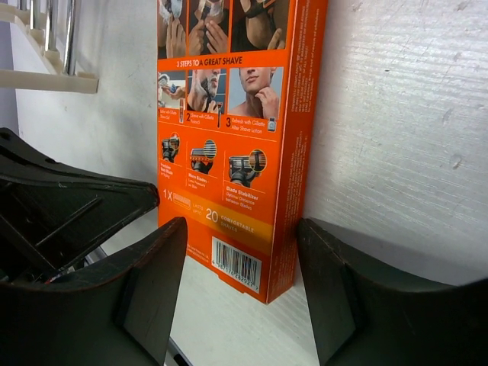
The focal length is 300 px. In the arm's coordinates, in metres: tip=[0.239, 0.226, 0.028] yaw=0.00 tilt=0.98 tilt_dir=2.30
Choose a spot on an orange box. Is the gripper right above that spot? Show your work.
Orange box: pixel (239, 60)
Where the gripper would land: (236, 219)
Gap right in the image ~ 0.003 m
Gap up in the image ~ 0.074 m
Image right, in the arm's axes = (cos(yaw), sin(yaw)) = (cos(0.00), sin(0.00)) = (1.000, 0.000)
Image up, in the arm's axes = (-sin(yaw), cos(yaw)) = (0.000, 1.000)
Move = gap right * image right + gap up * image up = 0.003 * (1.000, 0.000) + 0.074 * (0.000, 1.000) = (0.003, 0.074) m
Goal = tip + move = (0.239, 0.226) + (0.003, 0.074) = (0.242, 0.300) m
Length of the move = sqrt(0.003**2 + 0.074**2) = 0.074 m
Lined up (within 0.02 m)? 0.074 >= 0.02, so no
